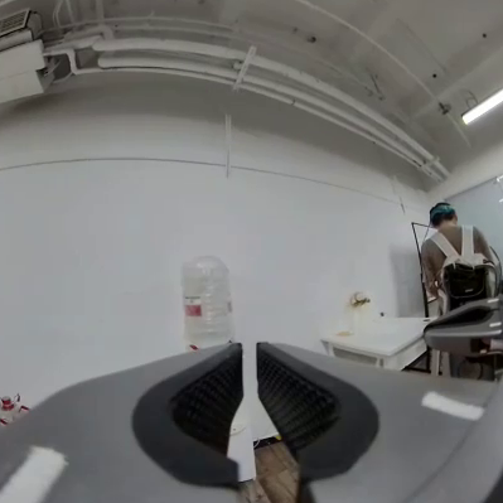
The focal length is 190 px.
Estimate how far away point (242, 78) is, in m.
1.143
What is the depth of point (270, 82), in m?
1.216
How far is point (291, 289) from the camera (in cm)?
134.0
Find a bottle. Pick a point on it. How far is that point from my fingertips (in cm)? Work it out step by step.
Where the fingertips would meet: at (261, 338), depth ≈ 11.0 cm
Bottle: at (204, 275), depth ≈ 92.0 cm
Forward = object depth - fingertip depth = 92.0 - 11.0 = 81.0 cm
Right of the fingertips ≈ -22.6 cm
Down from the fingertips ≈ 6.3 cm
Straight-line distance = sqrt(forward^2 + right^2 + down^2) = sqrt(81.0^2 + (-22.6)^2 + 6.3^2) = 84.3 cm
